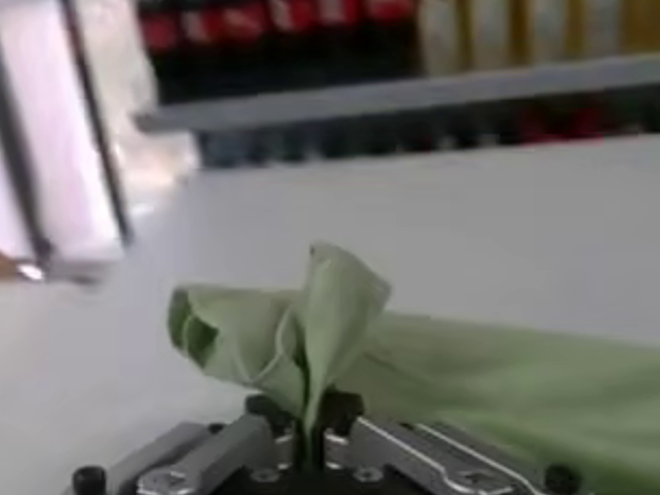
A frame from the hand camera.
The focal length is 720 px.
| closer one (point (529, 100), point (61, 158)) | point (529, 100) |
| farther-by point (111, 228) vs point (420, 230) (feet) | 5.3 |
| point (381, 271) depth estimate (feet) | 1.4 |
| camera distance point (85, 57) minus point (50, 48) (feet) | -2.7 |
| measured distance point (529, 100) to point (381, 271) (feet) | 3.0 |
